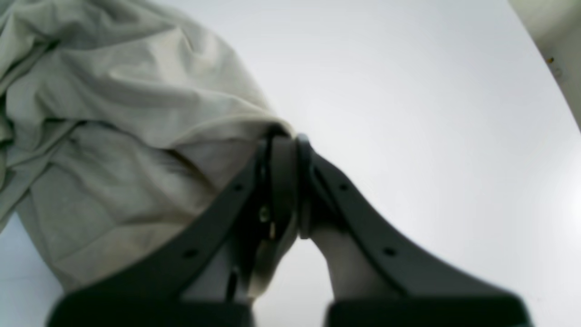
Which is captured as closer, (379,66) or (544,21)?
(379,66)

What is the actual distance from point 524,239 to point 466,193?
0.253ft

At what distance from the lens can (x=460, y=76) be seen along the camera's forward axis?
1.066ft

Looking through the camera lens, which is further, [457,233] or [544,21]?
[544,21]

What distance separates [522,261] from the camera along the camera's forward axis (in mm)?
262

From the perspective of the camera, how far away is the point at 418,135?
0.961ft

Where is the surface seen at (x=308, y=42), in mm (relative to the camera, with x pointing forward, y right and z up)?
(312, 22, 152)

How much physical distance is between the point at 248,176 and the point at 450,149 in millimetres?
286

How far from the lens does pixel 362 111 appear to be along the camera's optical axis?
294 mm

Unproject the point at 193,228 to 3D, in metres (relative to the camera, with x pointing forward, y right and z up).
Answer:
(0.067, -0.026, -0.017)

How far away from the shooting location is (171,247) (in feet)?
0.20

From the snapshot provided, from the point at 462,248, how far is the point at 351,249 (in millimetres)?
256

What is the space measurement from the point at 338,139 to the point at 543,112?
292 millimetres

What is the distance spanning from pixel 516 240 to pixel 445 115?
158mm

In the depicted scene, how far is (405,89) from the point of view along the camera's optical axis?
1.013 ft

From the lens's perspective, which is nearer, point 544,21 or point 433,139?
point 433,139

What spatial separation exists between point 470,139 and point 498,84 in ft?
0.34

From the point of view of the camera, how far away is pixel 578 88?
109.1cm

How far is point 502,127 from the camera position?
0.31m

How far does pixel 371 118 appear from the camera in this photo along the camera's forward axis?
29.3 centimetres

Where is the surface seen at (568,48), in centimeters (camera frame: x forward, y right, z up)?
(108.4, 124.3, 51.7)
